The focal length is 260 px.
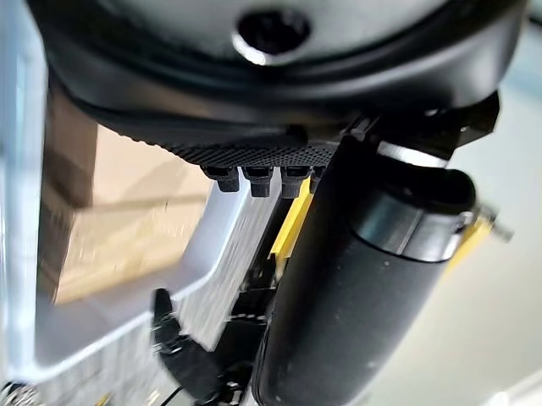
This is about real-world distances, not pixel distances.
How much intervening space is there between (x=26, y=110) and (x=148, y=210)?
0.974 ft

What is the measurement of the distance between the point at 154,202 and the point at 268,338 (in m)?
0.475

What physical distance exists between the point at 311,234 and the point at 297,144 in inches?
0.93

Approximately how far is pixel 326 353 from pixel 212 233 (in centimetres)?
60.5

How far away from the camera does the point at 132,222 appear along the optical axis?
0.473 metres

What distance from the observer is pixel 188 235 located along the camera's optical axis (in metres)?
0.646

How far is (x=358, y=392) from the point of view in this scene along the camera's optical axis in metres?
0.082

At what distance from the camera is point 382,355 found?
0.072 metres

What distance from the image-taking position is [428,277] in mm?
60

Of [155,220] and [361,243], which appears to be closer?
[361,243]

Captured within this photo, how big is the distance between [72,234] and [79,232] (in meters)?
0.010

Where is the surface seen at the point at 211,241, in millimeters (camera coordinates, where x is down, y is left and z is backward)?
(66, 181, -653)

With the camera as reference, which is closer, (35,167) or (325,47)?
(325,47)

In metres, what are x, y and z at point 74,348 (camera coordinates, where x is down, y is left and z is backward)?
(0.196, 0.309, -0.382)

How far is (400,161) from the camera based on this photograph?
0.054m

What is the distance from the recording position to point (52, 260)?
0.388m

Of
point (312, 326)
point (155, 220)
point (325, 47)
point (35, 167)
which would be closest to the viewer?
point (325, 47)

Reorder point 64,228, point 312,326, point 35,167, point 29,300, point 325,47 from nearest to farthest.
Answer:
1. point 325,47
2. point 312,326
3. point 35,167
4. point 29,300
5. point 64,228

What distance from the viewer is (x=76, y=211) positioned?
36.6 centimetres

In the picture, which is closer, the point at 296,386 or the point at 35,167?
the point at 296,386

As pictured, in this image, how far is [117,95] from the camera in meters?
0.051

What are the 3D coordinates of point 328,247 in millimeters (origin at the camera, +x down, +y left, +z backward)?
(8, -11, -62)
